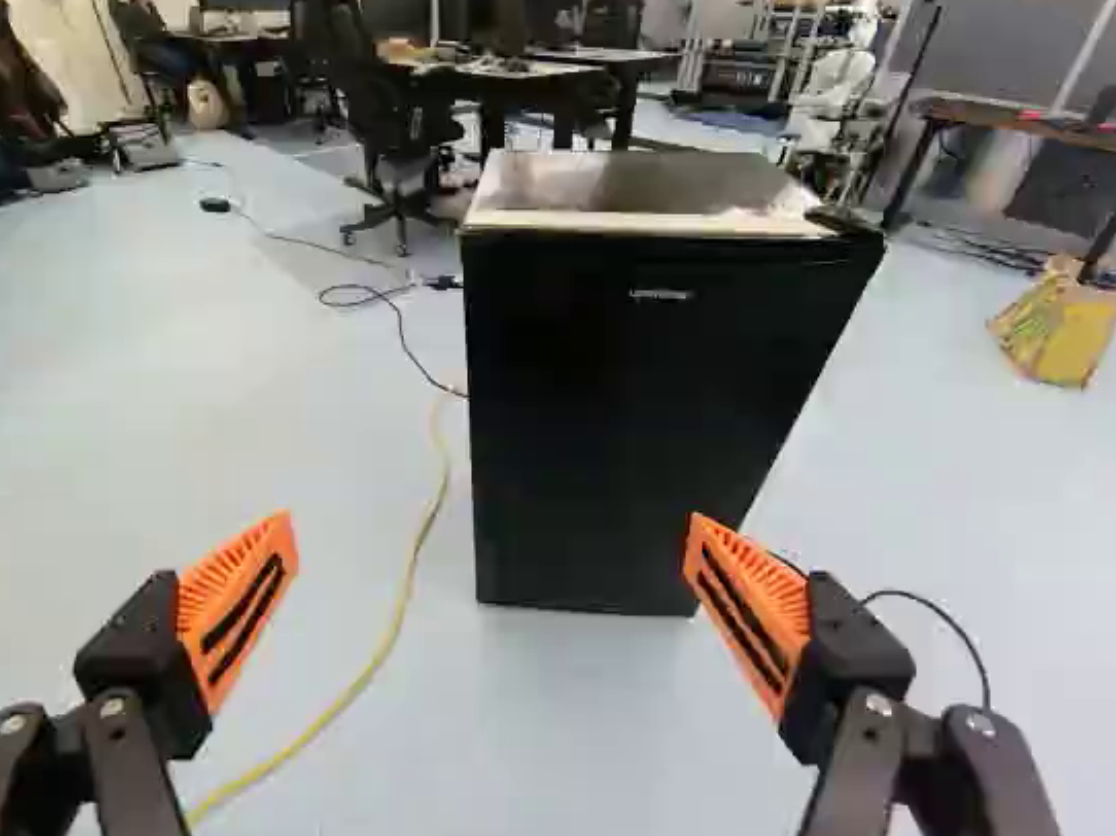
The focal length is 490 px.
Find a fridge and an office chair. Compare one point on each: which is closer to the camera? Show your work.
Fridge: pixel (635, 423), depth ≈ 69.5 cm
Office chair: pixel (392, 81), depth ≈ 196.6 cm
Comparison: 69.5 < 196.6
Closer to the camera: fridge
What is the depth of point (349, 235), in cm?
256.9
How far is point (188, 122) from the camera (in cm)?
534.4
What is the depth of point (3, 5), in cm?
259.6
